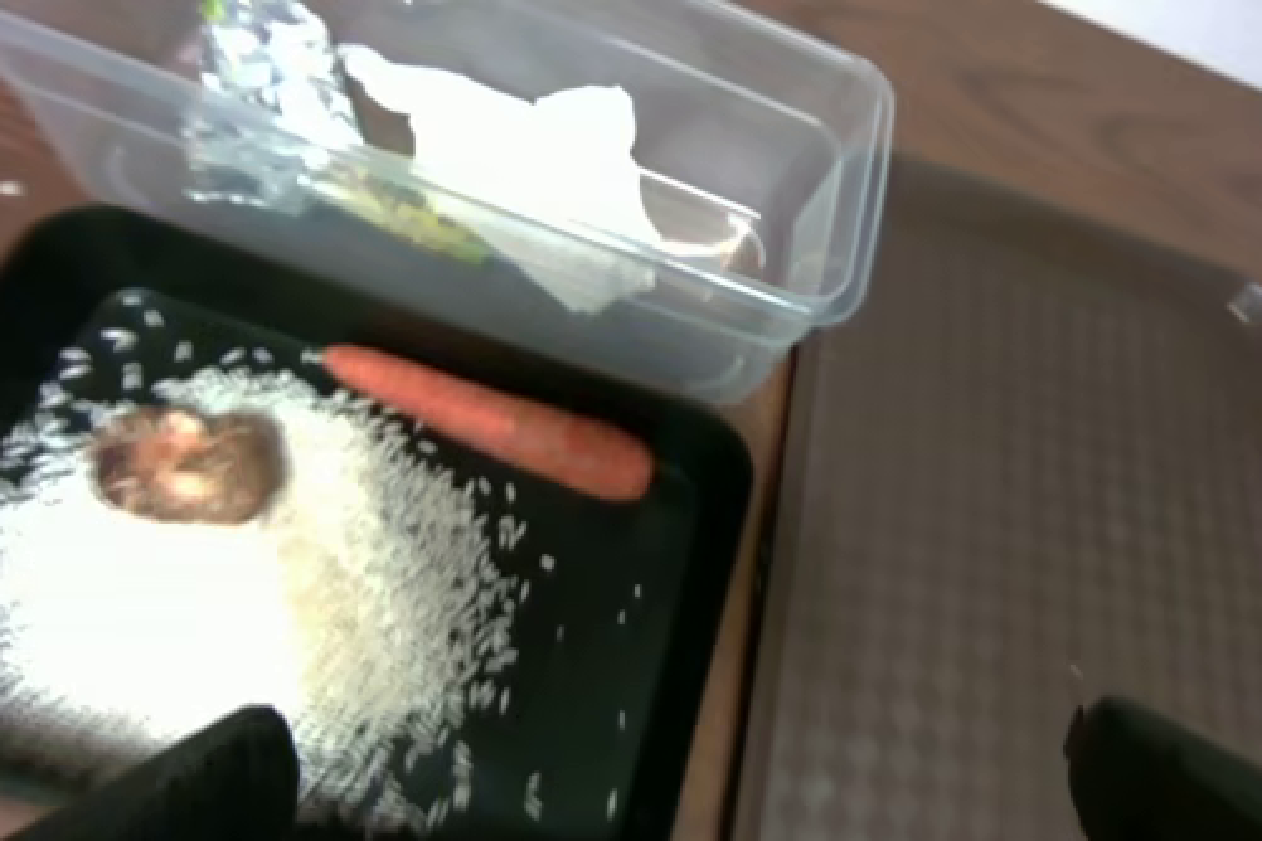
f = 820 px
Is the carrot broader than 4cm? Yes or no?
Answer: No
To get the carrot onto the black tray at <625, 663>, is the required image direction down or up?
Answer: Down
